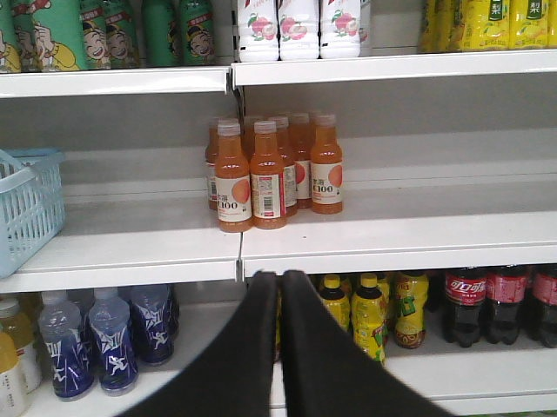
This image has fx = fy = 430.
Query: Determine the distance from the surface at (259, 178) to the surface at (497, 356). I need it in millimetres.
Result: 608
Query: What is the distance between the surface at (70, 355) and the surface at (302, 303), measured point to point? I need it in millimetres.
Result: 842
Query: Please report the distance between the lens and the surface at (497, 356). I need it in millimetres.
Result: 880
Query: Find the distance between the surface at (218, 301) and the camera. I need it in millimetres.
Result: 1103
Query: Am I right that the surface at (302, 303) is closer to the camera than the surface at (416, 235), or not?
Result: yes
